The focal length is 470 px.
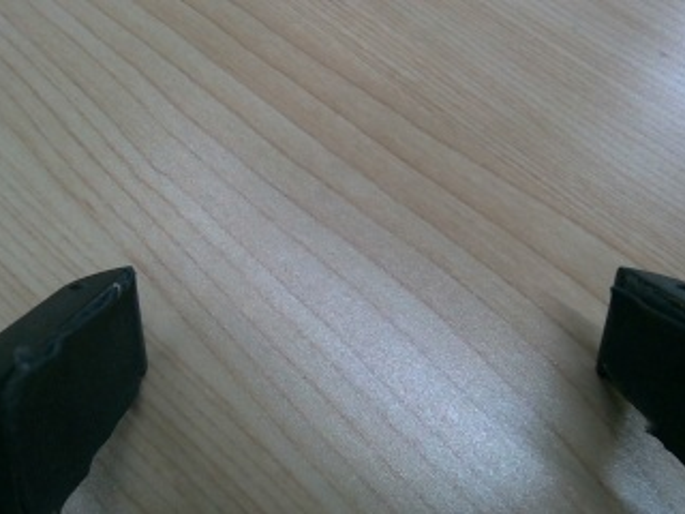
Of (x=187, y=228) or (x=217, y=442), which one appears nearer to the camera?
(x=217, y=442)

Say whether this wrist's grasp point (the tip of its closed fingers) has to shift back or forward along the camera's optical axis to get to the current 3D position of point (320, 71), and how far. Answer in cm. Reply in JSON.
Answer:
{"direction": "forward", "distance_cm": 2.2}

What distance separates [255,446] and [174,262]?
0.148 feet

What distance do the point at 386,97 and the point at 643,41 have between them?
8.2 cm

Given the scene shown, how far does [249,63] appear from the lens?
0.446 feet

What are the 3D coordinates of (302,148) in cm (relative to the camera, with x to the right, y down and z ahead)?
(-1.1, -2.8, 12.2)

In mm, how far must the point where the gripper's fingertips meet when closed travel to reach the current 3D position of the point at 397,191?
24

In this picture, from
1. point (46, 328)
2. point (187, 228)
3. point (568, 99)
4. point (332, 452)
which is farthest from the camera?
point (568, 99)

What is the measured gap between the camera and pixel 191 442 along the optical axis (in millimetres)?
90

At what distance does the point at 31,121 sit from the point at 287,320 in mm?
93

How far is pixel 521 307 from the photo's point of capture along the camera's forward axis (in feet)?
0.34

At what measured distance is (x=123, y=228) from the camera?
0.11 meters

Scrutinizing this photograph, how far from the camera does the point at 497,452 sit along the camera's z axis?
9.0 centimetres

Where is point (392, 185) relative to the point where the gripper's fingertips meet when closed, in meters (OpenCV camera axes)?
(0.007, -0.024, 0.005)

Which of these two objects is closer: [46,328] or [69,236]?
[46,328]

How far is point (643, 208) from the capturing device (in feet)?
0.38

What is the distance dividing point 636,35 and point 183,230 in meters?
0.15

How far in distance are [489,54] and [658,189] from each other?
2.35 inches

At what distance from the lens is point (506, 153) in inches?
4.84

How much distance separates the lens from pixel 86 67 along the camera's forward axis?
0.13 meters

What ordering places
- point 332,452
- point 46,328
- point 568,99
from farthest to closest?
1. point 568,99
2. point 332,452
3. point 46,328

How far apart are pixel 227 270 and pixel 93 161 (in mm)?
50

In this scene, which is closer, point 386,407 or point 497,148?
point 386,407

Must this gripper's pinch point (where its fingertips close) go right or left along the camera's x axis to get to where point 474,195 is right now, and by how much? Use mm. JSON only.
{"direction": "right", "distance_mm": 27}

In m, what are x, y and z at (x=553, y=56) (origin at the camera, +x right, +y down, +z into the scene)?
(0.063, -0.059, 0.139)

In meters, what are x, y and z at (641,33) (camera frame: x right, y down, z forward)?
(0.092, -0.069, 0.145)

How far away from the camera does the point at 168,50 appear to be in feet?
0.45
